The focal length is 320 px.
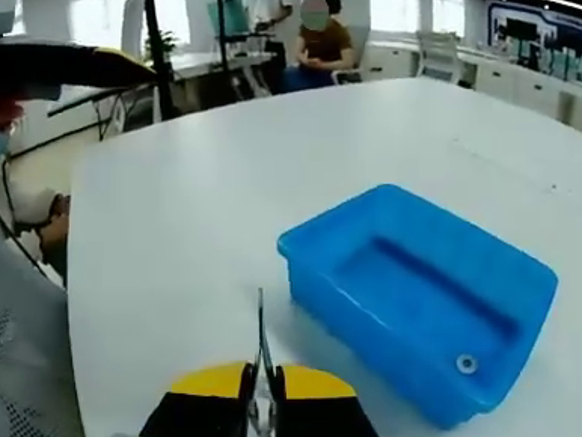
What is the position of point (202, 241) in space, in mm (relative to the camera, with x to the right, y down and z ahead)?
(-83, 23, 293)

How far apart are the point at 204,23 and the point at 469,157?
166.95 inches

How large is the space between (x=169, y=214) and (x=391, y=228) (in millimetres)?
233

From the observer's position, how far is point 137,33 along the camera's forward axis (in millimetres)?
606

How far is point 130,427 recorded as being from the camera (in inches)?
5.59

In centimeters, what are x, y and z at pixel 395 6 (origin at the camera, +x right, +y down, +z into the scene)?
(183.7, -347.5, 423.4)

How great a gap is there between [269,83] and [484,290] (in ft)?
7.471

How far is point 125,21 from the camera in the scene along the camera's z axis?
0.700 metres

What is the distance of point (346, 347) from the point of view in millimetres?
193

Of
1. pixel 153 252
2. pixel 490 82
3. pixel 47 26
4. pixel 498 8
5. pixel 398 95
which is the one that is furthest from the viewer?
pixel 498 8

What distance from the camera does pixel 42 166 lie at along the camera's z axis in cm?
251.5

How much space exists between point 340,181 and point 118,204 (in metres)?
0.280

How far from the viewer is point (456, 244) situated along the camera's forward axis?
21.7 centimetres

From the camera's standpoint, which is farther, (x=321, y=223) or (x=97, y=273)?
(x=97, y=273)

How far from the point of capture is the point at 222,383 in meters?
0.082

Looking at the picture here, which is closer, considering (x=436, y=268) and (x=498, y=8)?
(x=436, y=268)

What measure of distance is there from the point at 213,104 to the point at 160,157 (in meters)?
2.327

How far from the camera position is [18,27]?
2249 millimetres

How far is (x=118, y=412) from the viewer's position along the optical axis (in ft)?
0.490

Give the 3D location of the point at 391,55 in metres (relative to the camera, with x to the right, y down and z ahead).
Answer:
(1.032, -1.605, 2.758)

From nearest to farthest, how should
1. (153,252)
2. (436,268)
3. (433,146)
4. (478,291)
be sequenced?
1. (478,291)
2. (436,268)
3. (153,252)
4. (433,146)

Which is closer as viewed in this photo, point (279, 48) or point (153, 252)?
point (153, 252)

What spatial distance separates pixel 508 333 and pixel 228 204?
301mm
